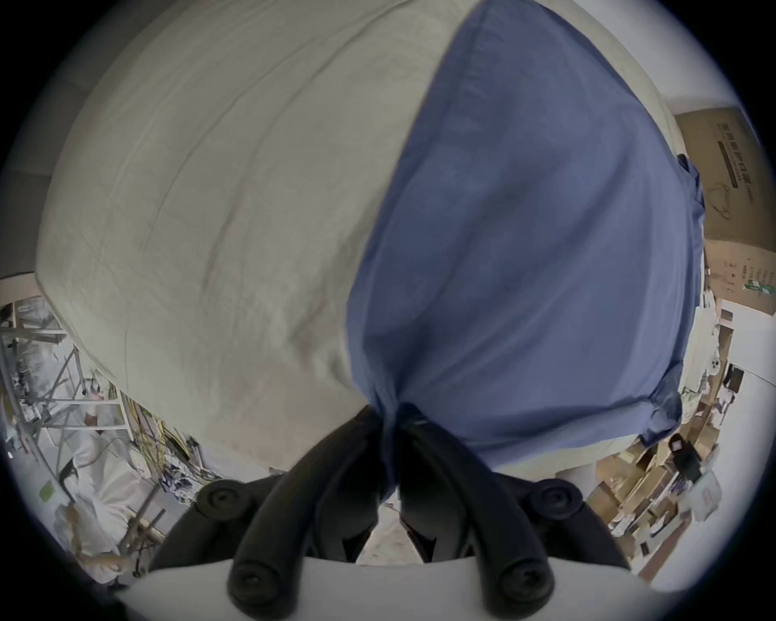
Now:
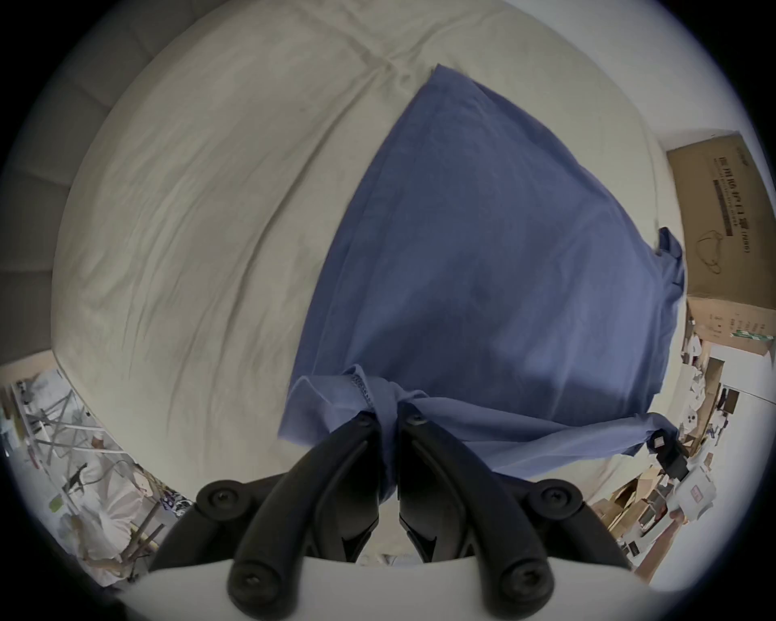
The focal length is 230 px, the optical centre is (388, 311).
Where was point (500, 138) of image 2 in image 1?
[556, 34]
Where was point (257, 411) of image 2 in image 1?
[373, 126]
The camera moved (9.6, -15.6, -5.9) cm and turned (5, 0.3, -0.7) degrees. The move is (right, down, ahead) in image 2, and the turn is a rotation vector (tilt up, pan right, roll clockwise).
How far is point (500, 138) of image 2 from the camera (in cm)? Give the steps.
Match in image 1: (556, 34)
Lens distortion: too large to triangulate
Depth by eye: about 15.3 cm
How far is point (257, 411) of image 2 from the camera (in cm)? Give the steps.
Match in image 1: (373, 126)
Lens distortion: too large to triangulate
Depth by eye: about 15.0 cm
